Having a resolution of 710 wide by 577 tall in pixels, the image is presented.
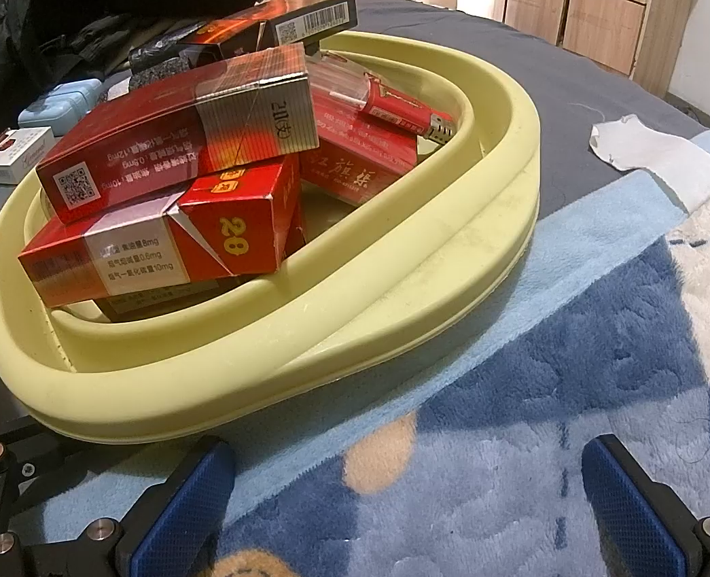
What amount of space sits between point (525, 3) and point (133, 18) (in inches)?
73.93

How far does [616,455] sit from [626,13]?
179.3 cm

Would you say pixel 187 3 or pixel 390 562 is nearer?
pixel 390 562

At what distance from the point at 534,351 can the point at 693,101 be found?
6.609 ft

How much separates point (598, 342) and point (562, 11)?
76.19 inches

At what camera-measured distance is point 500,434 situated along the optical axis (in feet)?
0.333

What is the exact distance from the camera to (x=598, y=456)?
0.085 m

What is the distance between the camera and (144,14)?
367 millimetres

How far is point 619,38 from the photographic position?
3.966ft

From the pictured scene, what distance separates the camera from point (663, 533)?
0.056m

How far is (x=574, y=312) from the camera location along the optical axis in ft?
0.402

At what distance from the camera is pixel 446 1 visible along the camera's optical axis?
1987 millimetres

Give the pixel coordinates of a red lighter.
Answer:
(405, 111)

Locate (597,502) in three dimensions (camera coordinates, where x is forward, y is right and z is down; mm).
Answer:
(83, 58, 53)

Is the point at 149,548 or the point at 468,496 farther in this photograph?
the point at 468,496

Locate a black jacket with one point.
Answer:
[51, 5]

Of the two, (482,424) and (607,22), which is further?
(607,22)

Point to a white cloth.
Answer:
[656, 155]

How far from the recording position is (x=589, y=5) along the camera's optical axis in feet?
4.146

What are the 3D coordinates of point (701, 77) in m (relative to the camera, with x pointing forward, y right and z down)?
(1.204, 1.434, -0.945)

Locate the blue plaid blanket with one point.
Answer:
(677, 399)
